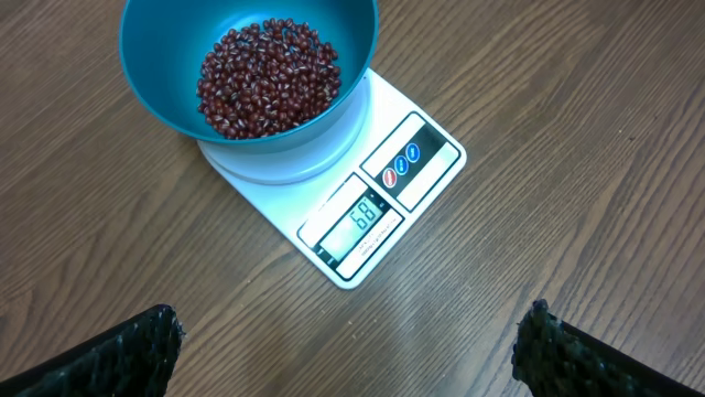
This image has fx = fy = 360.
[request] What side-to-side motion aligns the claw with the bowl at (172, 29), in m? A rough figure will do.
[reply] Left by 0.14 metres
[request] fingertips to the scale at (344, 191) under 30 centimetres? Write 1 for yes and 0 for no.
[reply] 1
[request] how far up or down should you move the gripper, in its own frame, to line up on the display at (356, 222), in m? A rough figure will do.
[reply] Down by 0.07 metres
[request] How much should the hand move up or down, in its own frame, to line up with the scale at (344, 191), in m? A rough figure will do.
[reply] Down by 0.05 metres
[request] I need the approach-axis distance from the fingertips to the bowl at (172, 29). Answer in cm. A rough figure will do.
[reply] 22 centimetres
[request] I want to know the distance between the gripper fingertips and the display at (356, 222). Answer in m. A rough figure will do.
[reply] 0.18 metres
